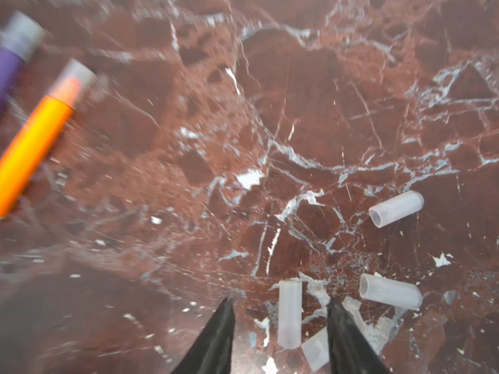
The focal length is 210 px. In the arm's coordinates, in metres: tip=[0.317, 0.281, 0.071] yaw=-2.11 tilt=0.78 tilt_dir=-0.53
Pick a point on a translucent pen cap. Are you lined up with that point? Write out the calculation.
Translucent pen cap: at (75, 79)
Spot straight below the gripper: (280, 290)
Gap right in the image ≈ -0.179 m
Gap up in the image ≈ 0.157 m
Image right, in the arm's axes = (cos(yaw), sin(yaw)) = (cos(-2.11), sin(-2.11)) = (-0.513, -0.858)
Image up, in the arm's axes = (-sin(yaw), cos(yaw)) = (0.858, -0.513)
Move = gap right · image right + gap up · image up = -0.179 · (-0.513, -0.858) + 0.157 · (0.858, -0.513) = (0.227, 0.073) m
New position = tip + move = (0.317, 0.281) + (0.227, 0.073) = (0.544, 0.354) m
Length of the move = √(0.227² + 0.073²) = 0.238 m
Lined up (within 0.02 m)? 0.238 ≥ 0.02, so no
